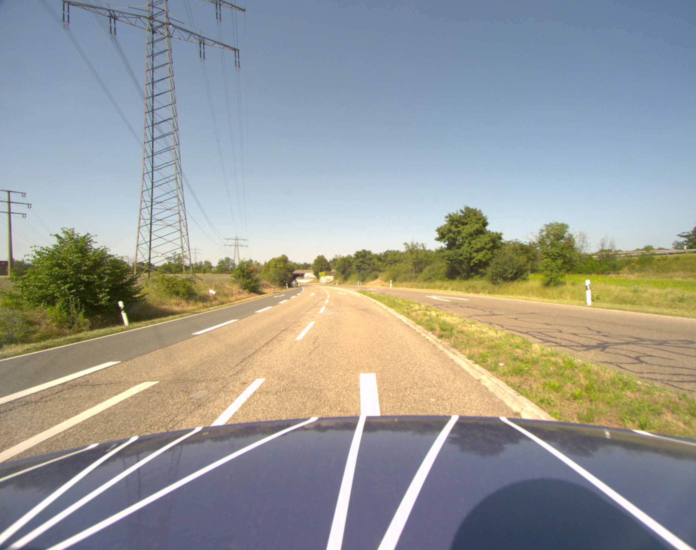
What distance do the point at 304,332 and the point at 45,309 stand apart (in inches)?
439

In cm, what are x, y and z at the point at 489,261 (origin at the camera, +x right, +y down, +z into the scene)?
(1427, -130, 2653)

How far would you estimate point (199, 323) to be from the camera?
1221 cm

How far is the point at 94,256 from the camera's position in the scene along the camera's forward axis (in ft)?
42.7

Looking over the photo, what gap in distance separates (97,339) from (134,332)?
1340mm

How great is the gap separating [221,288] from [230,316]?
53.6 ft

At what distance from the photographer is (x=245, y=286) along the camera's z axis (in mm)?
35934

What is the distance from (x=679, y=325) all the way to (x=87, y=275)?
2164cm

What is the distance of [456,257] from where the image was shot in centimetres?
2869

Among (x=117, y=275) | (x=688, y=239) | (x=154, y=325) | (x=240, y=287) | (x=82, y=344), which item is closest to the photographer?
(x=82, y=344)

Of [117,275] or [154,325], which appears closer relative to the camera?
[154,325]

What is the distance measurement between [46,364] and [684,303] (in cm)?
2093

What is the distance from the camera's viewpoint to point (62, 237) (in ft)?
41.4

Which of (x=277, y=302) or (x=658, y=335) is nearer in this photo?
(x=658, y=335)

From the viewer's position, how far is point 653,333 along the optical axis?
681 centimetres

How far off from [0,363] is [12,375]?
1.81m

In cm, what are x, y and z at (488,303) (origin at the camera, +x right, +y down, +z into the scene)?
(823, 167, 1541)

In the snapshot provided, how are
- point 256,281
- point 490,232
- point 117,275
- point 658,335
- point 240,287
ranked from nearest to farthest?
point 658,335 < point 117,275 < point 490,232 < point 240,287 < point 256,281

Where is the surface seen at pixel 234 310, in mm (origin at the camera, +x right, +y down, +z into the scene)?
(-7099, 2238, 17684)

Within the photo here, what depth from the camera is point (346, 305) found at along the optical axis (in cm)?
1760

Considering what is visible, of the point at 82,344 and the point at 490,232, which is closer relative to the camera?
the point at 82,344

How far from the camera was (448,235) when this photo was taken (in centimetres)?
2844

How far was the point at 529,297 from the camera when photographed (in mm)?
18006
